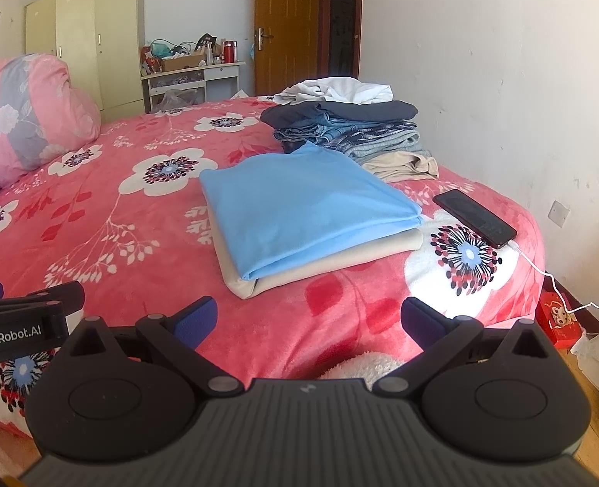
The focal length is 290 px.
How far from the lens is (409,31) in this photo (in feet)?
4.199

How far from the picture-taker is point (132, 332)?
3.20 inches

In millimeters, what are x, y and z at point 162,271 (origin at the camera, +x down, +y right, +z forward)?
(38, -182, 357)

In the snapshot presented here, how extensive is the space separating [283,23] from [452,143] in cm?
170.9

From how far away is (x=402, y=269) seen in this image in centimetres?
33.9

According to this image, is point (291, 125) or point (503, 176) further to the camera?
point (503, 176)

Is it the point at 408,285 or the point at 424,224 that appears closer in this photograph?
the point at 408,285

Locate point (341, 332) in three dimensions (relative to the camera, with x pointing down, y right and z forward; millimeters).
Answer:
(92, 43, 290)

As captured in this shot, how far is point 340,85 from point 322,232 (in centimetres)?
43.7

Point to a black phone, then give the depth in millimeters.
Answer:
(474,217), 443 millimeters

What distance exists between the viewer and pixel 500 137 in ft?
3.389

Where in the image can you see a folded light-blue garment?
(299, 203)

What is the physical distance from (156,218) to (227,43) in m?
2.187

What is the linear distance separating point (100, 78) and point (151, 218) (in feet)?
6.737

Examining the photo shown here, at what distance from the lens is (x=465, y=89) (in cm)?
111.7

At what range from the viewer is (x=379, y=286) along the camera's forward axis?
0.321 metres

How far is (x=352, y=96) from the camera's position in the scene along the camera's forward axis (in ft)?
1.759

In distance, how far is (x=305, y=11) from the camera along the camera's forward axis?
1933 millimetres

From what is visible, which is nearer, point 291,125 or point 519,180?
point 291,125
